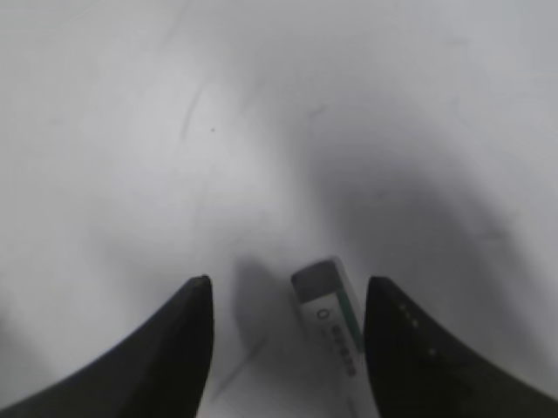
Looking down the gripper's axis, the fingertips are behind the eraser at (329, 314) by 0.7 inches.
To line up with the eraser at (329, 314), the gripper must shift right.
